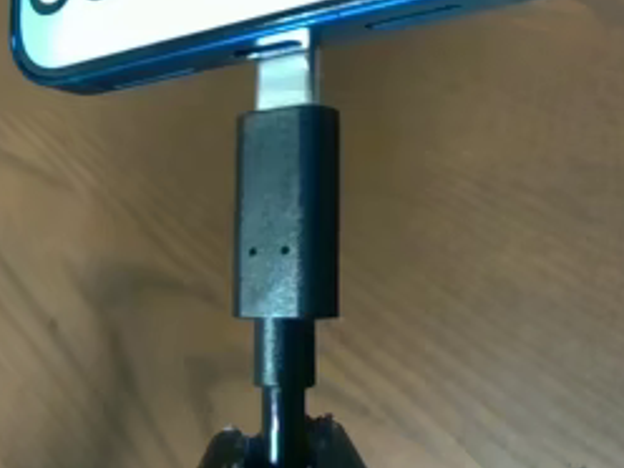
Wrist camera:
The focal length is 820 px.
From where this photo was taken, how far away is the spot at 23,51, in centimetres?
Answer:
9.9 centimetres
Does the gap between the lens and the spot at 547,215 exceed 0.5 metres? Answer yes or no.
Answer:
no
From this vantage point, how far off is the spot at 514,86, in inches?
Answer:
13.4 inches
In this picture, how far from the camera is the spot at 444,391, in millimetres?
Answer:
319 millimetres
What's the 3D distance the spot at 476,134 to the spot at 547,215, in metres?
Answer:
0.048 metres
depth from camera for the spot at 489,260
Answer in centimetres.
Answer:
32.5 centimetres
